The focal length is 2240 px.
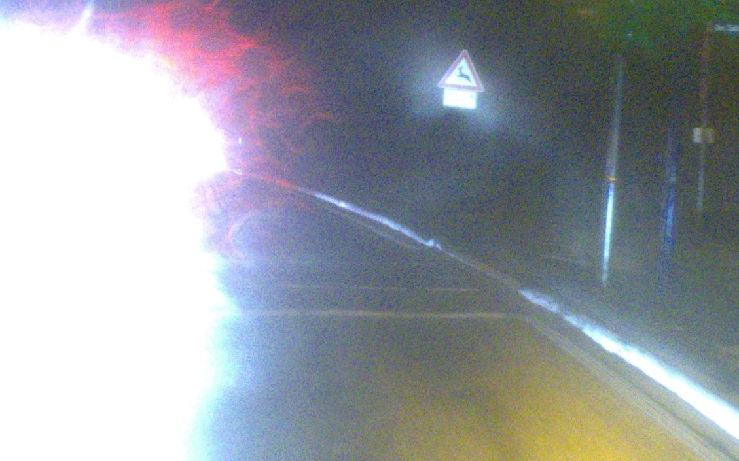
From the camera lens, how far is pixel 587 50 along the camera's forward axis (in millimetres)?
40680

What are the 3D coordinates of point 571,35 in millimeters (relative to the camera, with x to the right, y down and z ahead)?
(3673, -3521, 40659)

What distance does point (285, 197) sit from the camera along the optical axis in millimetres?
41138

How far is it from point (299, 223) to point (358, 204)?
44.2 inches

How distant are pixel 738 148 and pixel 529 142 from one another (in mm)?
10256

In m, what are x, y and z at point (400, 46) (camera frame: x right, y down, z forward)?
(0.57, -3.33, 40.92)

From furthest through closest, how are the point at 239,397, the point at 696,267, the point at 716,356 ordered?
the point at 696,267 → the point at 716,356 → the point at 239,397

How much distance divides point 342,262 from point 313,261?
53cm

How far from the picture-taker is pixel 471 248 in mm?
40929

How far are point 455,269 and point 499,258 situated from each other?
2.74 ft

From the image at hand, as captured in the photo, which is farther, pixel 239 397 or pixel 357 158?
pixel 357 158

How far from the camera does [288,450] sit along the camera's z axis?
10849 millimetres

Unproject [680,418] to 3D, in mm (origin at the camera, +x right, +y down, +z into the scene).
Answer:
(1707, 1029, 12283)

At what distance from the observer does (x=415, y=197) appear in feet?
134

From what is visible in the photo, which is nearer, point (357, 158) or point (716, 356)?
point (716, 356)

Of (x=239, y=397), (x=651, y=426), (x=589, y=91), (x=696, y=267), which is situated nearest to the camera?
(x=651, y=426)

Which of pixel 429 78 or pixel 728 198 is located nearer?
pixel 728 198

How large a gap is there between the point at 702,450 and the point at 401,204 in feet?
97.8

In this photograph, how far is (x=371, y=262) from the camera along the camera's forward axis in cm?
4096

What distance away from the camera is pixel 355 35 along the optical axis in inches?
1610

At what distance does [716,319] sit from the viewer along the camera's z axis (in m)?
18.5

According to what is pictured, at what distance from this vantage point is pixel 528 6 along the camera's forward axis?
40.7 metres

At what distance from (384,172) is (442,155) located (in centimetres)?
109
